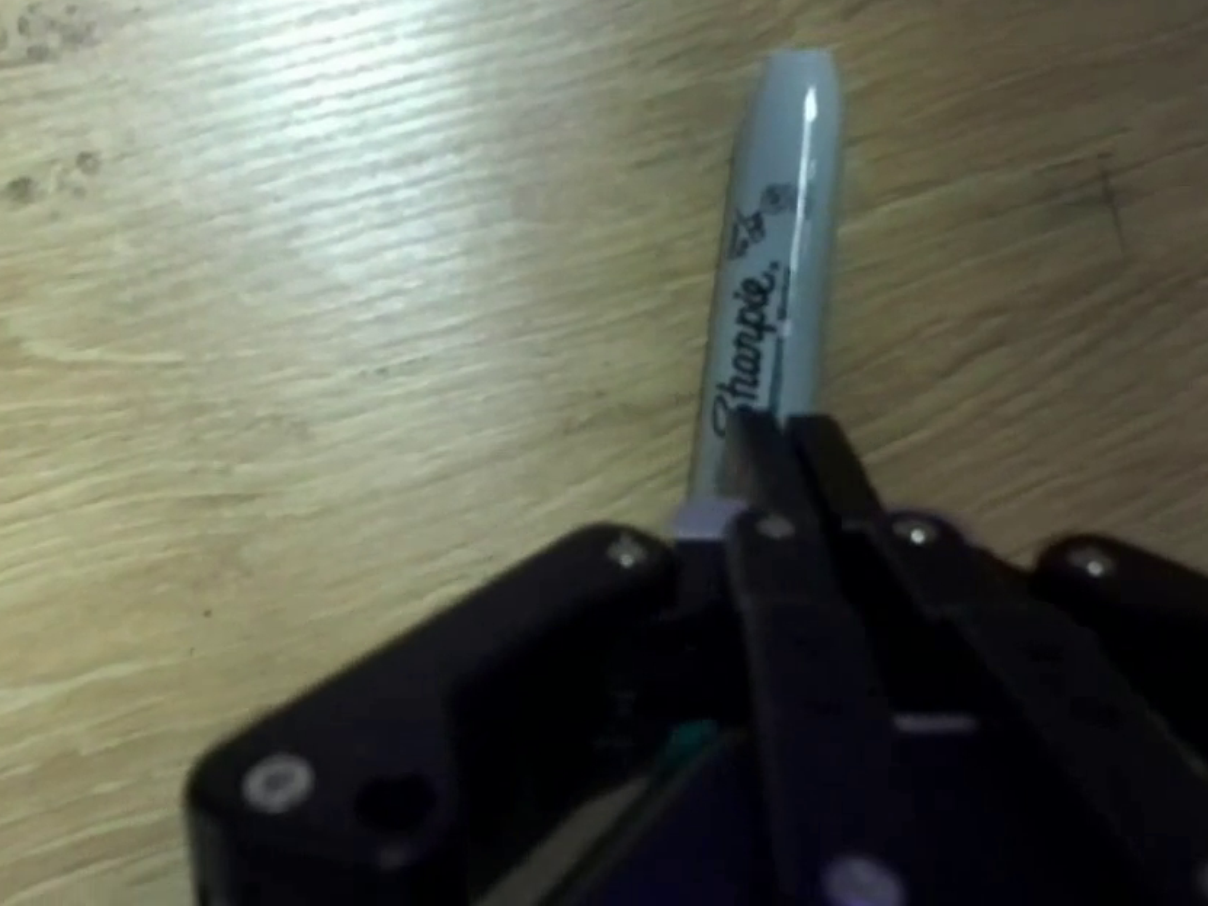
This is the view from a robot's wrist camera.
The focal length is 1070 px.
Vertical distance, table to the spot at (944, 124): 0.0 cm.
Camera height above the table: 19.0 cm.
